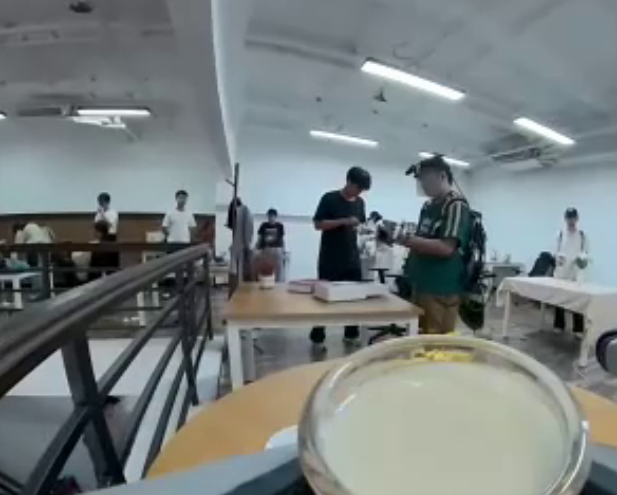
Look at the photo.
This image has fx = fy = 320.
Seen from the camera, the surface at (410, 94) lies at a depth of 485 centimetres.
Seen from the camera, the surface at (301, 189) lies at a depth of 687 centimetres.
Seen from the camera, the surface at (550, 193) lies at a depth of 501 centimetres.
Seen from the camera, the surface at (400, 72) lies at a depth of 300 centimetres.
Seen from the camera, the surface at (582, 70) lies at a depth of 299 centimetres.
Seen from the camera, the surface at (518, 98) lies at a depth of 415 centimetres.
